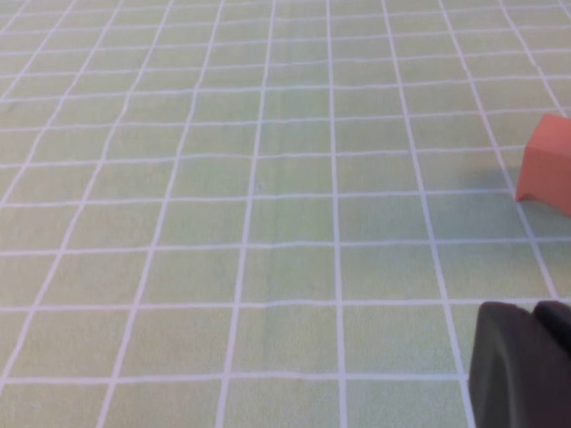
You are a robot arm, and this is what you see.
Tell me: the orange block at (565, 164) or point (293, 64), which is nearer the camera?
the orange block at (565, 164)

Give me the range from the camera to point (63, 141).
about 424 mm

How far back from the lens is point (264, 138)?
about 406 mm

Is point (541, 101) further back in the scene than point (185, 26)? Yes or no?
no

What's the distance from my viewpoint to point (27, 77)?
about 502 mm

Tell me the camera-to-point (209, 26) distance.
about 549 mm

